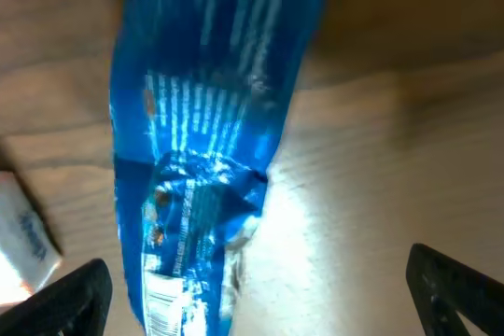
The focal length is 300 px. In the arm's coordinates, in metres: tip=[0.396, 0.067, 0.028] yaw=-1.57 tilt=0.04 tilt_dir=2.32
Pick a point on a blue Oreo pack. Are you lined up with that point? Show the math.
Blue Oreo pack: pixel (207, 56)
Where the gripper would land: (252, 206)
Error right in the picture ≈ -0.013 m
Error up in the picture ≈ 0.063 m
Picture right, in the arm's axes = (cos(yaw), sin(yaw)) = (cos(-1.57), sin(-1.57)) = (0.001, -1.000)
Picture up, in the arm's axes = (-sin(yaw), cos(yaw)) = (1.000, 0.001)
Move = error right · picture right + error up · picture up = -0.013 · (0.001, -1.000) + 0.063 · (1.000, 0.001) = (0.063, 0.013) m
Goal = tip + move = (0.396, 0.067) + (0.063, 0.013) = (0.459, 0.080) m
Distance to move = √(0.063² + 0.013²) = 0.064 m
Lined up (within 0.02 m)? 0.064 ≥ 0.02, so no
